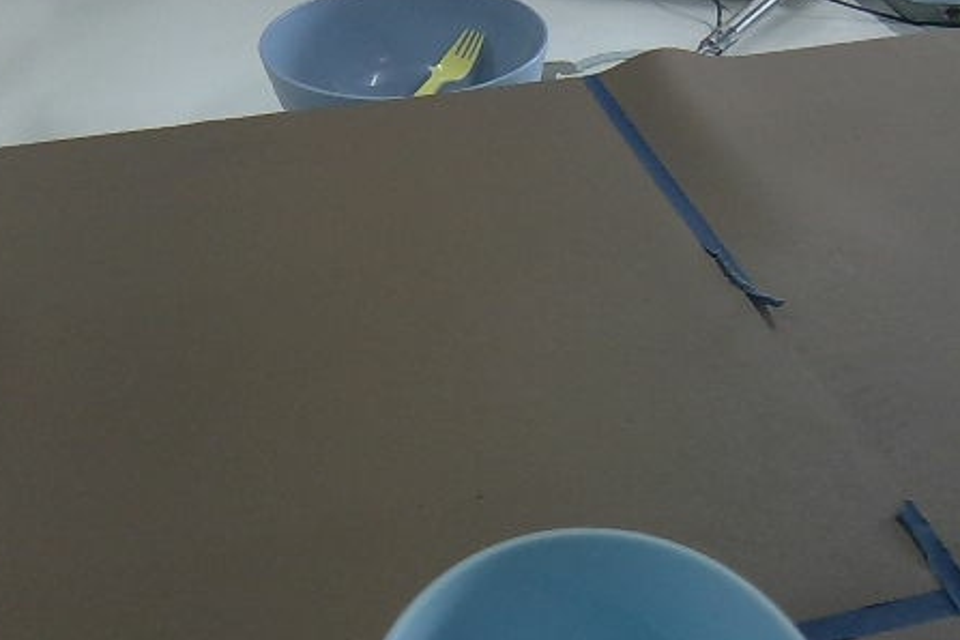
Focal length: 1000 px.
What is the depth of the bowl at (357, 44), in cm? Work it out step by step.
Real size ≈ 19.7 cm
Edge pixels: (261, 57), (544, 22)
Apparent size = √((544 − 261)² + (57 − 22)²) = 285 px
Distance = focal length × real size / apparent size = 1000 × 19.7 / 285 = 69.1 cm
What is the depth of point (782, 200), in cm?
50.4
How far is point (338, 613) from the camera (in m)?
0.319
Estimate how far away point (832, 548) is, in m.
0.338
